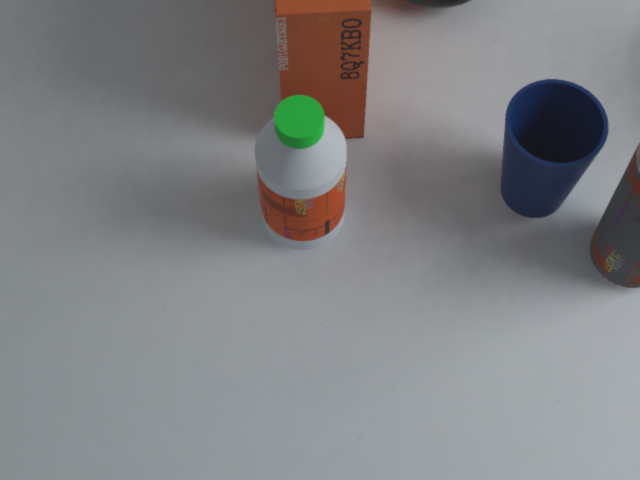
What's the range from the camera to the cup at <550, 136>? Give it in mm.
752

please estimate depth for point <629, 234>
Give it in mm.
679

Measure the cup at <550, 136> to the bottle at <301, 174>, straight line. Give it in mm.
191

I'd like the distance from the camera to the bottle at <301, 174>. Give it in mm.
669

